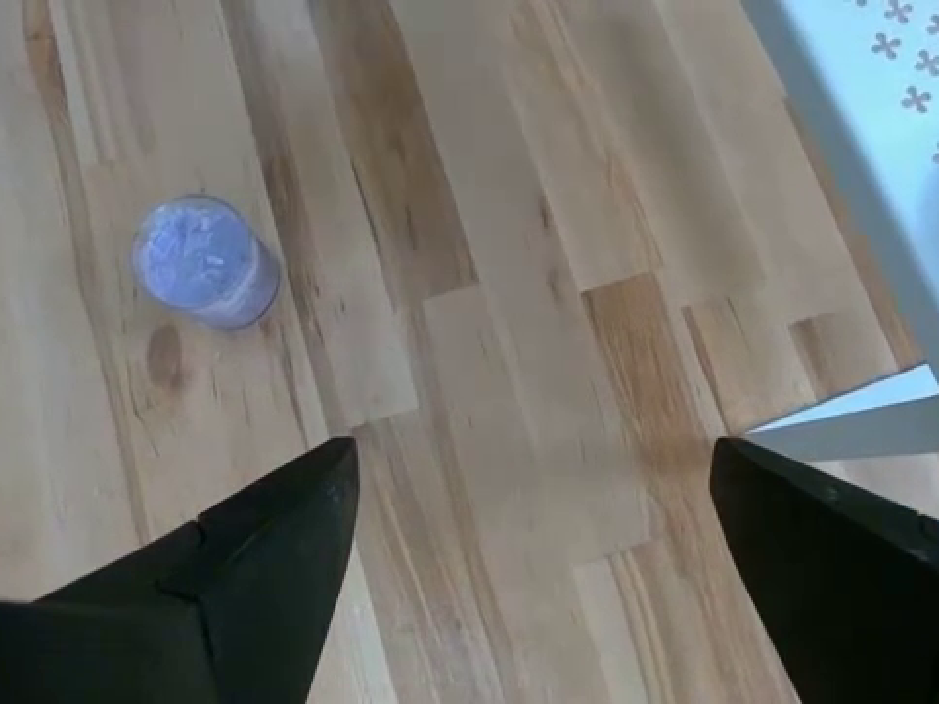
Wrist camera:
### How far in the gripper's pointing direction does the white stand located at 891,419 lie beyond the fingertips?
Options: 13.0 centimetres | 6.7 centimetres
6.7 centimetres

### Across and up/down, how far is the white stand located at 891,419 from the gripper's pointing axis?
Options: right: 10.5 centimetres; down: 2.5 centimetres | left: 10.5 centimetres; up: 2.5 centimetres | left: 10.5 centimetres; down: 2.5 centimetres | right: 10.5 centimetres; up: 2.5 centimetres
right: 10.5 centimetres; down: 2.5 centimetres

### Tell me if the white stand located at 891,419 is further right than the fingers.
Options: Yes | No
Yes

